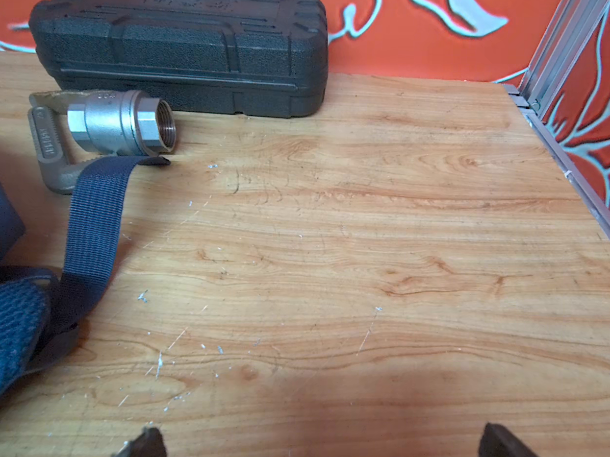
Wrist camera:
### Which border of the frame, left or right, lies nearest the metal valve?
left

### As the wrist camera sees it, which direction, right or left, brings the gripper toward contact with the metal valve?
left

